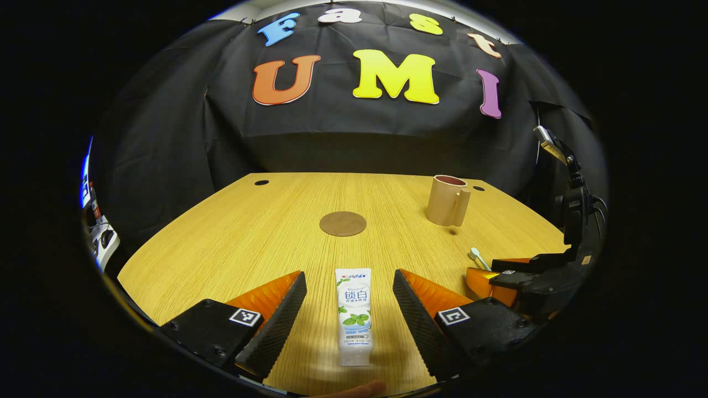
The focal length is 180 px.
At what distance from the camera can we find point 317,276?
206 millimetres

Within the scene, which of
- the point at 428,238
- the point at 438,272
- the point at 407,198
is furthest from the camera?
the point at 407,198

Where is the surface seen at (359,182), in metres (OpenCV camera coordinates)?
(0.027, -0.076, 0.556)

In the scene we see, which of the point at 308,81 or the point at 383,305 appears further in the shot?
the point at 308,81

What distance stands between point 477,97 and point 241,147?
101.4 centimetres

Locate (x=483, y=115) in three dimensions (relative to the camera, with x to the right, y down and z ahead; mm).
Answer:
(560, -427, 501)

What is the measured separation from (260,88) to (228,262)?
696 mm

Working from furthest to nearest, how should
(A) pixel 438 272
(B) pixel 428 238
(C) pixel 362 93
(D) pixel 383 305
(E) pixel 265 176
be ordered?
(E) pixel 265 176
(C) pixel 362 93
(B) pixel 428 238
(A) pixel 438 272
(D) pixel 383 305

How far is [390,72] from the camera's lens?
18.74 inches

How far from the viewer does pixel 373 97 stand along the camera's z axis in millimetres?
526

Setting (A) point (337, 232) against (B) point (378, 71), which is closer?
(A) point (337, 232)

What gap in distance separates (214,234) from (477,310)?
38.5cm

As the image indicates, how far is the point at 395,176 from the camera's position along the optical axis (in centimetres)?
64.1

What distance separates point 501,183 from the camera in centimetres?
59.6

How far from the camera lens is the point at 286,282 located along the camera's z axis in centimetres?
12.0

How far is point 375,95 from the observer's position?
1.719 ft

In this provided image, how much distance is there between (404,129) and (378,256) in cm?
53.6

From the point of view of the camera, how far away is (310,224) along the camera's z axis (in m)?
0.319

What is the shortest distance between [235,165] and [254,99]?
0.318 m

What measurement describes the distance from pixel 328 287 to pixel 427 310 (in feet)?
0.451

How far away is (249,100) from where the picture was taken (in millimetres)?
493

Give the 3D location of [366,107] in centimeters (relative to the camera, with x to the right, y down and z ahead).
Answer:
(5.5, -39.0, 54.3)

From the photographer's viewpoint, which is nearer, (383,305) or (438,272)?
(383,305)
